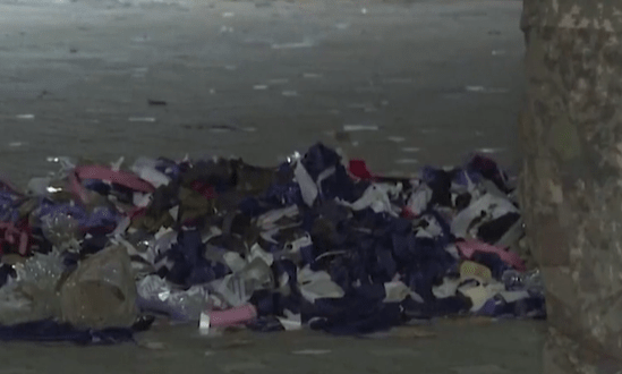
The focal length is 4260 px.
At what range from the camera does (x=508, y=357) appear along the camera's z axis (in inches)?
497

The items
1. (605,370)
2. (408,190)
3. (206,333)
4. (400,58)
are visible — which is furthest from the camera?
(400,58)

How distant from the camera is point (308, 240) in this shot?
567 inches

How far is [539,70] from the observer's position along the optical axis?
24.9 ft

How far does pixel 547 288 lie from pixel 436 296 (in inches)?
240

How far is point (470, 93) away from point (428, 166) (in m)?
6.32

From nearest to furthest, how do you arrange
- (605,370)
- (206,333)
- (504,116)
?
1. (605,370)
2. (206,333)
3. (504,116)

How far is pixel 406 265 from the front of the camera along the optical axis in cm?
1411

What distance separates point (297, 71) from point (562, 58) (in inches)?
808

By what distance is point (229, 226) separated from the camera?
48.4 feet

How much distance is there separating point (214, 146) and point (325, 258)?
281 inches

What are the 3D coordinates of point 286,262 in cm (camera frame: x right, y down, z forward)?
(-8, 25, 1401)

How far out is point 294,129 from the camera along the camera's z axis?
22.5 meters

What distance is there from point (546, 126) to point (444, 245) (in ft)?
22.7

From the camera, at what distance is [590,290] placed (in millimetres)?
7556

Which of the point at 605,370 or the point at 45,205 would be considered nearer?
the point at 605,370

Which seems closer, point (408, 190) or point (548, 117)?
point (548, 117)

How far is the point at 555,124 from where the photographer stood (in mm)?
7561

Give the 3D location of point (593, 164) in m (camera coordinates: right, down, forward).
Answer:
(0.49, -0.04, 7.46)

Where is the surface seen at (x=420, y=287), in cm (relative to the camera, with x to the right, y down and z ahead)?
(36, 33, 1384)

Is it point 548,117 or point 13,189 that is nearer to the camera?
point 548,117

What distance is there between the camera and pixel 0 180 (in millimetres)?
16582

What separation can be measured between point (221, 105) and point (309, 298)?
11044 mm
